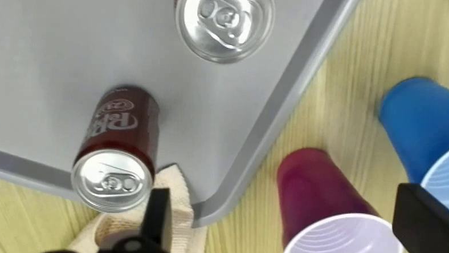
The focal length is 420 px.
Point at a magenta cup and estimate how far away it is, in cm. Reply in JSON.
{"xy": [344, 250], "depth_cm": 36.7}
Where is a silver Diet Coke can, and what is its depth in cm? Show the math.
Position in the image: (222, 1)
Edges: (175, 13), (274, 13)
Apparent size = 274 - 175 = 99 px
True size ≈ 5.4 cm
Distance = focal length * true size / apparent size = 420 * 5.4 / 99 = 22.9 cm
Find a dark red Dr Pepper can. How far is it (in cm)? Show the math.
Position in the image: (113, 170)
Edges: (84, 141), (155, 156)
Apparent size = sqrt((155 - 84)^2 + (156 - 141)^2) = 73 px
True size ≈ 4.9 cm
Distance = focal length * true size / apparent size = 420 * 4.9 / 73 = 28.2 cm
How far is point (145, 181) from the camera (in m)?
0.285
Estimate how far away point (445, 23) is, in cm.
34.3
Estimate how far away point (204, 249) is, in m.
0.463
